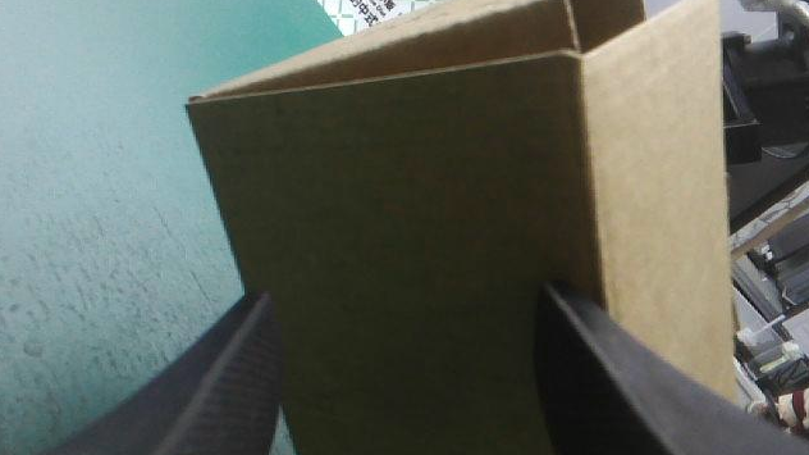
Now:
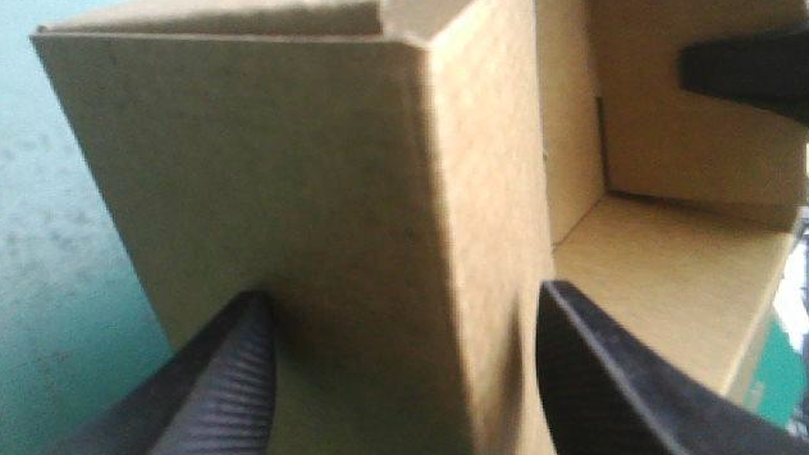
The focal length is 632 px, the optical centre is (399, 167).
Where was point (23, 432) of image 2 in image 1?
out of view
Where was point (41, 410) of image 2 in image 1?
out of view
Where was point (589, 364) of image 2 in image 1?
on the gripper
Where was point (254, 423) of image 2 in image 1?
on the gripper
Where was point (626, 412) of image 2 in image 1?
on the gripper
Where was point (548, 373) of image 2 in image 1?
on the gripper
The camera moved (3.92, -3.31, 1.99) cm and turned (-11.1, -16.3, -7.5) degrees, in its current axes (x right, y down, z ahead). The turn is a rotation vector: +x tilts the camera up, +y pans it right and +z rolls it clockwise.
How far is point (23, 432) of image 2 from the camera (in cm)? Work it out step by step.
Match in image 1: out of view, so can't triangulate
Depth ≈ 28.4 cm
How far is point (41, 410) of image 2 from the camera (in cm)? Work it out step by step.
Match in image 1: out of view, so can't triangulate
Depth ≈ 29.1 cm
